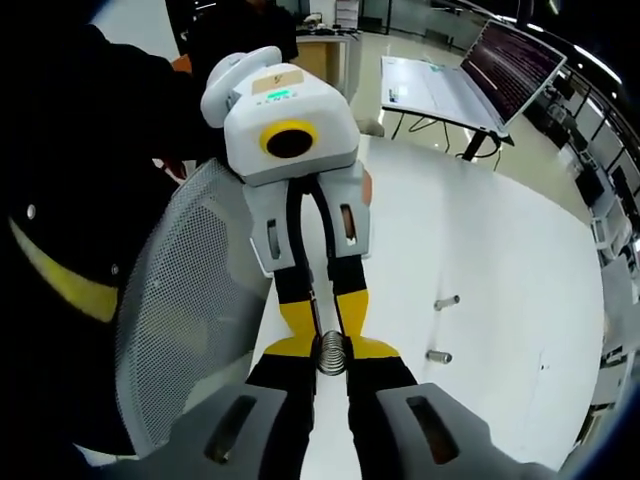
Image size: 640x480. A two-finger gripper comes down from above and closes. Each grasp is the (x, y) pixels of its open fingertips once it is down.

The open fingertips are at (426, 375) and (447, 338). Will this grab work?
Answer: Yes

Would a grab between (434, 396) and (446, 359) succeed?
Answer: No

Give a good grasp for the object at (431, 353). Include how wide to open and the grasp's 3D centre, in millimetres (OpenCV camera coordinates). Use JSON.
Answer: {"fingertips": [[434, 369], [441, 344]], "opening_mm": 36, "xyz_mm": [153, 156, 236]}

